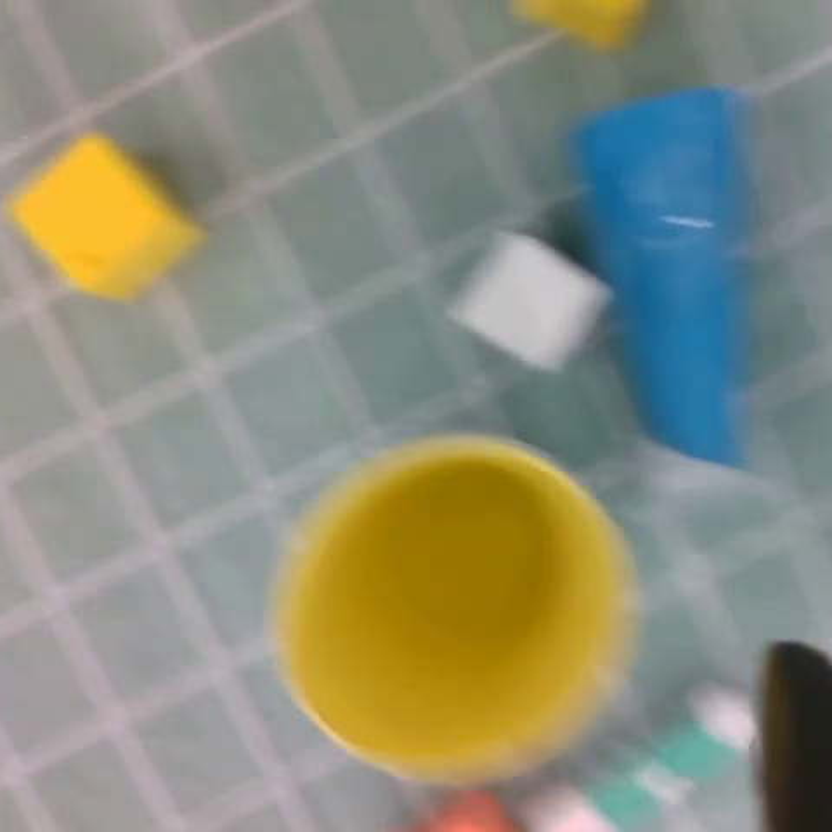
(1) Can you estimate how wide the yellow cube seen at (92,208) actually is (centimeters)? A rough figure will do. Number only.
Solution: 5
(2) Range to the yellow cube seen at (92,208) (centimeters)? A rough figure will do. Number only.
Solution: 33
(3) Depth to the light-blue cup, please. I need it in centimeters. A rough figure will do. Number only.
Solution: 33
